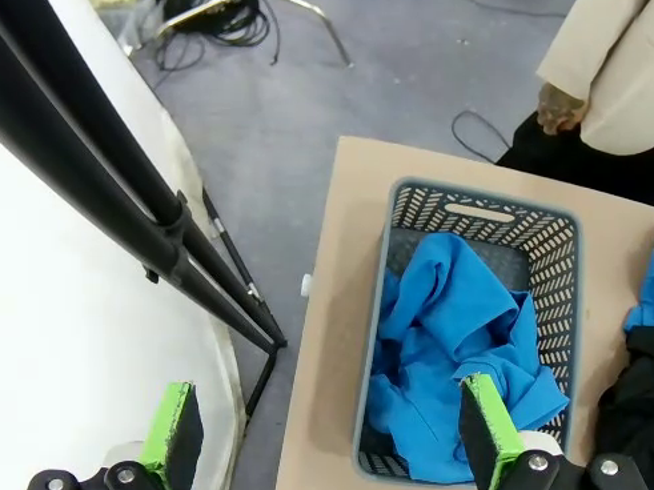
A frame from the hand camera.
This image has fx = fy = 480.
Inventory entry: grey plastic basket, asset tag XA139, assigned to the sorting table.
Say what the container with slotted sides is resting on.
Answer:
A light tan tabletop
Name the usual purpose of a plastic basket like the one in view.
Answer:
Storing or carrying items
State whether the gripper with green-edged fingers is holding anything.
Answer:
The gripper's fingers are apart and it does not appear to be holding anything.
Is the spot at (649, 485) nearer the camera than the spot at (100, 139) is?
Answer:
no
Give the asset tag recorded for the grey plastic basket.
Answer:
The asset tag recorded for the grey plastic basket is XA139.
